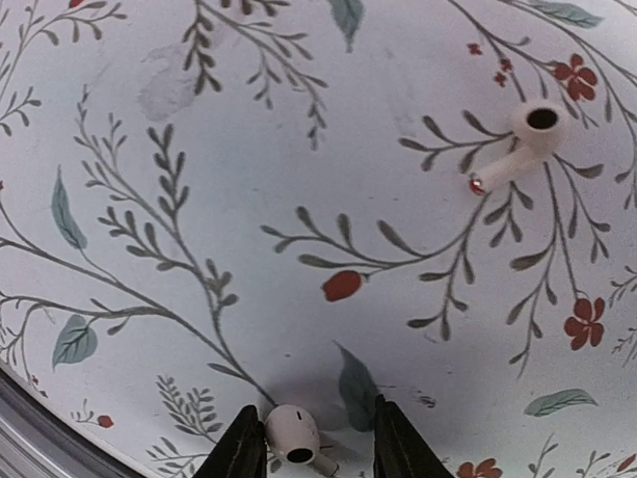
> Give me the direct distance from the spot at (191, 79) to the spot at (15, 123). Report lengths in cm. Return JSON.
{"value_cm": 7.8}
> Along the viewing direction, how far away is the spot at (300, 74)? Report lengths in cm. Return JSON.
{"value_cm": 8.4}
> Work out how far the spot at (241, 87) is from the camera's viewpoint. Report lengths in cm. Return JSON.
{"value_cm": 8.5}
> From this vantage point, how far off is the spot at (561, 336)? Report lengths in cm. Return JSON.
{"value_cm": 8.7}
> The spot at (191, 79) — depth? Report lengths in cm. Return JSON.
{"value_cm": 8.6}
